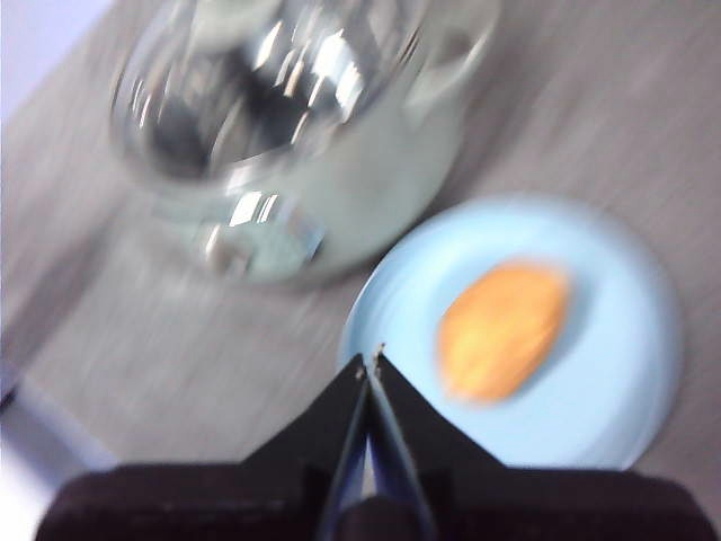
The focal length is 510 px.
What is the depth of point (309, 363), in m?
0.38
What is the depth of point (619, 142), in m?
0.39
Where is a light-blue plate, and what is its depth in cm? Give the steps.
Location: (594, 405)
Edge pixels: (398, 244), (669, 408)
Span in pixels = √((669 − 398)² + (408 − 244)²) = 317 px
Actual span ≈ 19.8 cm
Depth = focal length × actual span / span in pixels = 510 × 19.8 / 317 = 31.9 cm
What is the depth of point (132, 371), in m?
0.43
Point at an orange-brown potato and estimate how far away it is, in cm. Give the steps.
Location: (499, 329)
Edge pixels: (446, 387), (557, 268)
Span in pixels = √((557 − 446)² + (387 − 268)²) = 163 px
Actual span ≈ 9.7 cm
Depth = focal length × actual span / span in pixels = 510 × 9.7 / 163 = 30.3 cm
